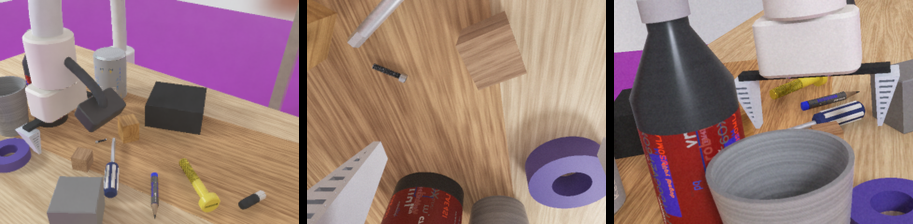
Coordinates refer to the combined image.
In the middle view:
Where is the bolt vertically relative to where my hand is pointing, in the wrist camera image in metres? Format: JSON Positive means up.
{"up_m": 0.019}
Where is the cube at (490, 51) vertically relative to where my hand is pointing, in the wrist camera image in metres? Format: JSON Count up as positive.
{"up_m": 0.043}
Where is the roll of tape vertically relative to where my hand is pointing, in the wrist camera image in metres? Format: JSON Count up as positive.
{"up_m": -0.049}
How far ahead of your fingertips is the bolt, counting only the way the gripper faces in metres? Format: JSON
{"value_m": 0.045}
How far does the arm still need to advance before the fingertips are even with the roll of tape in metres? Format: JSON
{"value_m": 0.030}
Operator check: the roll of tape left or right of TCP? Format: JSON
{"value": "right"}
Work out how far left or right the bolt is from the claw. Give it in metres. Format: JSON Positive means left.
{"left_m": 0.063}
